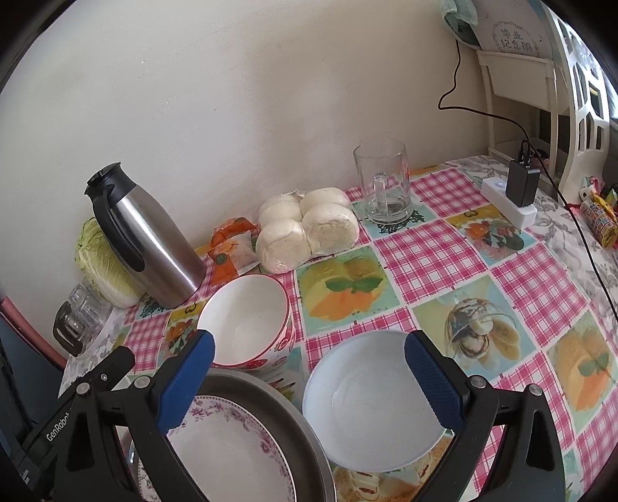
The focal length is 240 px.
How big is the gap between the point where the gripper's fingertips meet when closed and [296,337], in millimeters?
151

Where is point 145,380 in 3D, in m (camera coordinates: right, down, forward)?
(-0.060, 0.042, 0.064)

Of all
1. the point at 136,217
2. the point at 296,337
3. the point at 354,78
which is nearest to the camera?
the point at 296,337

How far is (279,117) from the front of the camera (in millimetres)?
398

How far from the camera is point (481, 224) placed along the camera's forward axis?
0.958 feet

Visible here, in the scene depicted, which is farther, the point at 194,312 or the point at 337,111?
the point at 337,111

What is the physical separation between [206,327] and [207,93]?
416 millimetres

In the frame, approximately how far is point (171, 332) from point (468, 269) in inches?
17.92

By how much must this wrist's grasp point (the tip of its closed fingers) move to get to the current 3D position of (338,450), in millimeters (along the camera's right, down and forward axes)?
(21, 100, 6)

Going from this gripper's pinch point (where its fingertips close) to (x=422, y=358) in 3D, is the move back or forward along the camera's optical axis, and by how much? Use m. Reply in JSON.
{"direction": "back", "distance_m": 0.041}

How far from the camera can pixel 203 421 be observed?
184 mm

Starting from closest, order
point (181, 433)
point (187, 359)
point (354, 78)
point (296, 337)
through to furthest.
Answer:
1. point (187, 359)
2. point (181, 433)
3. point (296, 337)
4. point (354, 78)

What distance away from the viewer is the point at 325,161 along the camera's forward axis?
0.473m

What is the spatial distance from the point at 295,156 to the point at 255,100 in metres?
0.148

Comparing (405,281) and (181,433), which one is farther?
(405,281)

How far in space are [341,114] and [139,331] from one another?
0.596 m

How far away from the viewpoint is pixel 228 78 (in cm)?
32.3

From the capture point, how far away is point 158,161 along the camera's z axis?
396mm

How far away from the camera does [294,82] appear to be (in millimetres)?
353

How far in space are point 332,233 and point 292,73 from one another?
0.328 m

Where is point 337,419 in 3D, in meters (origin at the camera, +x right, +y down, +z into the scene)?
(0.024, 0.126, 0.164)

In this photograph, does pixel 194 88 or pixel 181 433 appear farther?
pixel 194 88

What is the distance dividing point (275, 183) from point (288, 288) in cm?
27.0

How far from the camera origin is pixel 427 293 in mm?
251

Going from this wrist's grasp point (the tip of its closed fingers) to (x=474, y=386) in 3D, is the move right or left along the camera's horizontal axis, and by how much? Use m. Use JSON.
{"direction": "right", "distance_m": 0.058}

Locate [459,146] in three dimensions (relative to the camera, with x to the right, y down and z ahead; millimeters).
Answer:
(394, -309, 464)

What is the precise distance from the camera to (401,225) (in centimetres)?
35.3
